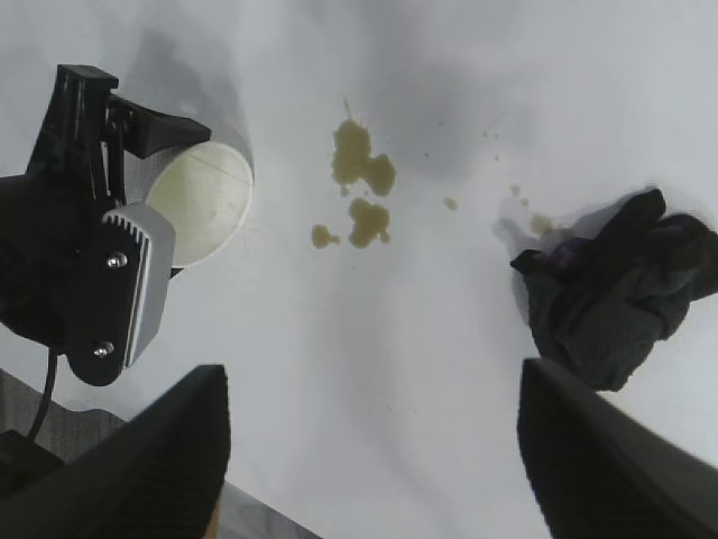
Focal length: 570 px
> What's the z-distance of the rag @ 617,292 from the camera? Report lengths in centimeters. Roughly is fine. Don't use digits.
Twenty-six centimetres
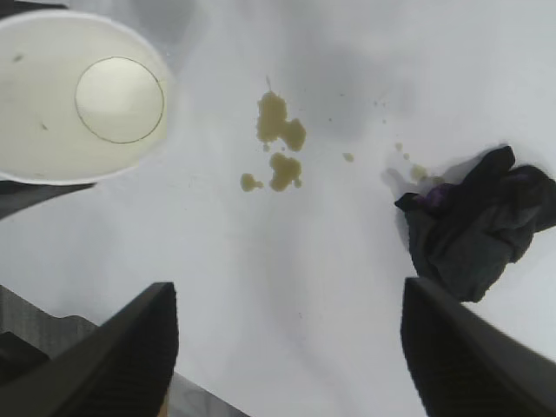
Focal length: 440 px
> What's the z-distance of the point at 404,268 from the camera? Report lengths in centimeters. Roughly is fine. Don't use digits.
Thirty-three centimetres
